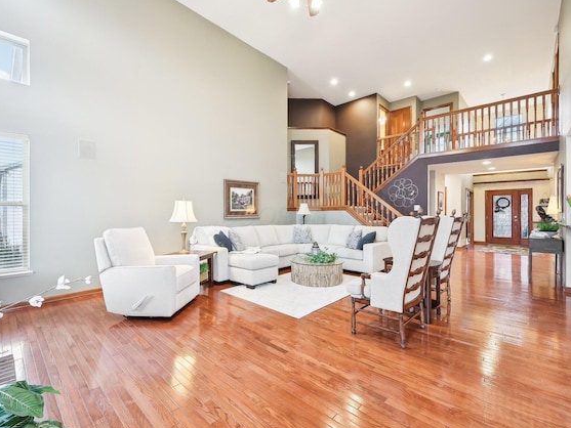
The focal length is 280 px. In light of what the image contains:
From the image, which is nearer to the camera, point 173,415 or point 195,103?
point 173,415

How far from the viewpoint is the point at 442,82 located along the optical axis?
8.26 m

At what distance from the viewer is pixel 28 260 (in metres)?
3.61

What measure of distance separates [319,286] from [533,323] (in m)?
2.54

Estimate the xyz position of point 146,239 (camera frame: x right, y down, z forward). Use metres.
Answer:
(-1.86, 0.34, 3.78)

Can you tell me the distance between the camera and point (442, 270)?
335cm

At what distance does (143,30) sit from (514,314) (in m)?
6.74

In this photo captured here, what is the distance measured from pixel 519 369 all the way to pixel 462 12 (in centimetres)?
612

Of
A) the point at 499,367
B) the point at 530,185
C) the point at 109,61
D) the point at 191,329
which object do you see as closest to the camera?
the point at 499,367

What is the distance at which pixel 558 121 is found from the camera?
5.31 m

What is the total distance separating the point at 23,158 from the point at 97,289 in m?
2.00

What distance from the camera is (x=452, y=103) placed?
8.94 metres

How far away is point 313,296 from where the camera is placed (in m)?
3.93

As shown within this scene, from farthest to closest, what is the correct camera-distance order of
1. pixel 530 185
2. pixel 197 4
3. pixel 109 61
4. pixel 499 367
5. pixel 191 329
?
pixel 530 185, pixel 197 4, pixel 109 61, pixel 191 329, pixel 499 367

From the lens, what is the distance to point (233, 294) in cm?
411

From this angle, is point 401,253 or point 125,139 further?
point 125,139

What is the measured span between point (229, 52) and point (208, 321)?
5.51 metres

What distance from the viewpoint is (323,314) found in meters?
3.28

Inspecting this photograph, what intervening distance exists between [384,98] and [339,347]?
9.03 meters

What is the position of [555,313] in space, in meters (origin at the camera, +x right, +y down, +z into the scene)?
(3.19, 1.18, 3.32)

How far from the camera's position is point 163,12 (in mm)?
4974

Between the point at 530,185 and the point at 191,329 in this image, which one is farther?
the point at 530,185

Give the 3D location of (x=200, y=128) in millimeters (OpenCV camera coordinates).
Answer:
(-1656, -1669, 5521)
